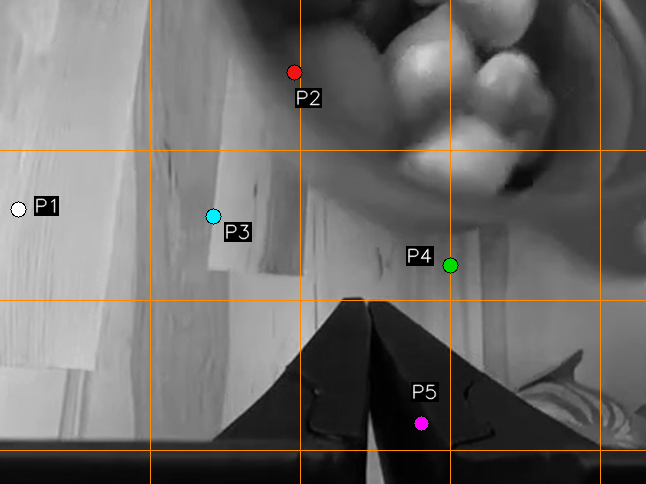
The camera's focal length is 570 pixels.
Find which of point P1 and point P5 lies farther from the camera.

point P1

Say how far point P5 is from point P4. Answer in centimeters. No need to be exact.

22 centimeters

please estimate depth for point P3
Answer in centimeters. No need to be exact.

27 centimeters

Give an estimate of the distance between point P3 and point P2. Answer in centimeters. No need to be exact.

9 centimeters

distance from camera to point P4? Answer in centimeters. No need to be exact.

28 centimeters

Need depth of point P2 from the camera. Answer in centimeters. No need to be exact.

21 centimeters

